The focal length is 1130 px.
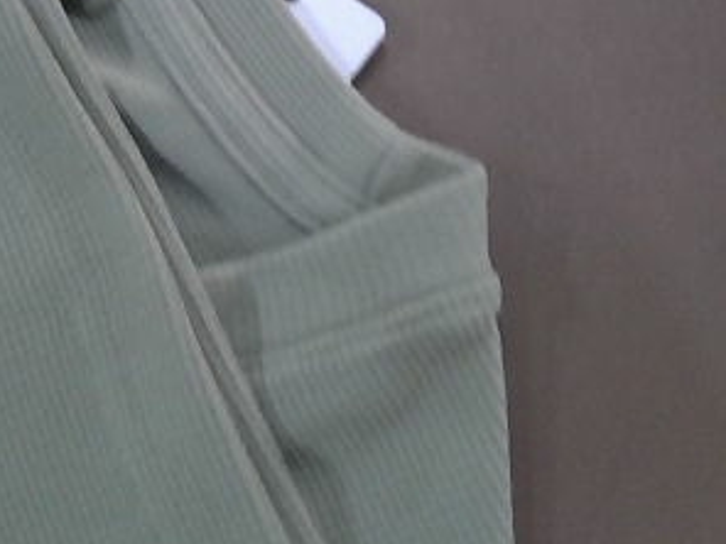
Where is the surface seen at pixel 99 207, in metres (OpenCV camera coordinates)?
(-0.051, -0.012, 0.214)

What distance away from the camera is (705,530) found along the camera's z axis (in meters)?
0.210

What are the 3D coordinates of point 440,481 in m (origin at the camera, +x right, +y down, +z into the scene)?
(0.014, 0.037, 0.210)

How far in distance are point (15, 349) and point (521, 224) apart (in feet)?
0.320

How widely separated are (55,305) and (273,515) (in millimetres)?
56

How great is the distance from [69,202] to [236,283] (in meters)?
0.036

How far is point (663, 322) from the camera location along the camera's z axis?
0.695ft

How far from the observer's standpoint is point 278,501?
210 mm

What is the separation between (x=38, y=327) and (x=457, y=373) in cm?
7.9

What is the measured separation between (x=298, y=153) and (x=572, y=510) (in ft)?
0.267

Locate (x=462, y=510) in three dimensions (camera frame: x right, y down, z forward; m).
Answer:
(0.017, 0.042, 0.209)

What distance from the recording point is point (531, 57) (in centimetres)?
21.5

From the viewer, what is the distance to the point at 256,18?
215mm

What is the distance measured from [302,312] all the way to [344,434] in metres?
0.023

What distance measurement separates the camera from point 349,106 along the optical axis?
0.698 ft

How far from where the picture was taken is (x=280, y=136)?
213mm

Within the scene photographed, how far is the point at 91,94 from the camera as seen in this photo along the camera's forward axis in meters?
0.215

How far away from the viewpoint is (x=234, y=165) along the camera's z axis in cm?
21.3
